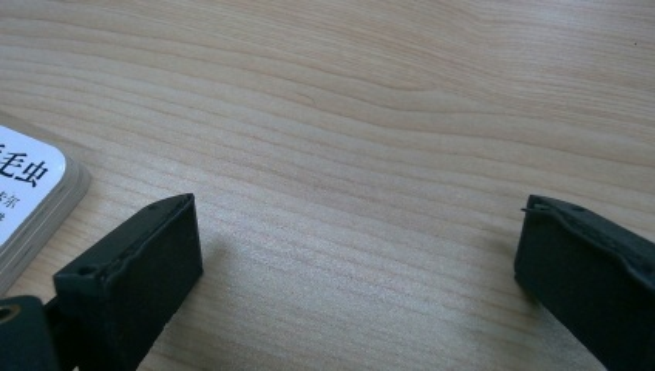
### Let me know the depth of the table at pixel <386, 115>.
0.120 m.

### Who's farther from the camera here, the spot at <601, 118> or the spot at <65, 263>?
The spot at <601, 118>.

### Say how far the spot at <230, 207> is from the table at pixel <386, 115>.
0.063 m.

### Is the camera closer to the spot at <383, 190> than to the spot at <583, 51>? (Y/N)
Y.

### Let me check the distance from the spot at <65, 263> to the spot at <601, 118>.
0.182 m.

### Say the depth of the spot at <471, 297>.
0.092 m.

### In this picture, how far from the camera is the spot at <84, 105>?
0.124 m.

### How far are the spot at <84, 105> and the spot at <383, 190> from each other?
0.114 m.

